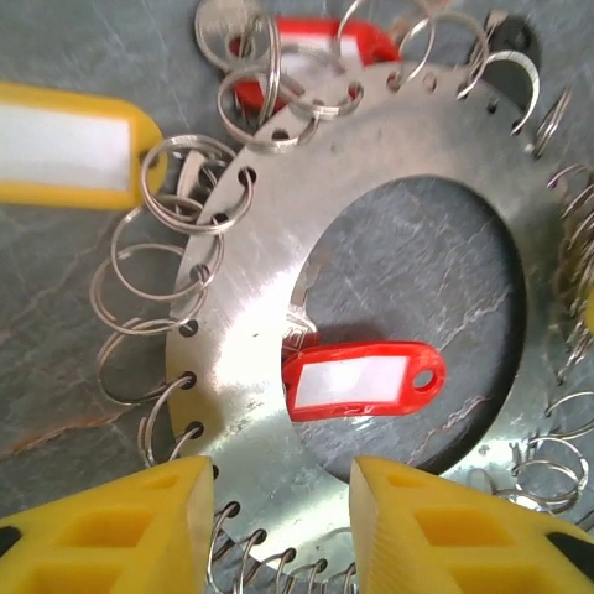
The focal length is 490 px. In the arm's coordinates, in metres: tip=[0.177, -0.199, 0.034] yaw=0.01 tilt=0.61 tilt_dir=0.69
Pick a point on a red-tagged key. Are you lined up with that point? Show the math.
Red-tagged key: pixel (361, 381)
Where the gripper would land if it went straight down: (239, 443)
Error right in the picture ≈ 0.033 m
Error up in the picture ≈ 0.011 m
Picture right, in the arm's axes = (cos(yaw), sin(yaw)) = (cos(0.01), sin(0.01)) = (1.000, 0.010)
Picture up, in the arm's axes = (-sin(yaw), cos(yaw)) = (-0.010, 1.000)
Move = error right * picture right + error up * picture up = 0.033 * (1.000, 0.010) + 0.011 * (-0.010, 1.000) = (0.033, 0.011) m
Target = tip + move = (0.177, -0.199) + (0.033, 0.011) = (0.210, -0.188) m
Length of the move = sqrt(0.033^2 + 0.011^2) = 0.035 m
Lined up (within 0.02 m)? 0.035 >= 0.02, so no
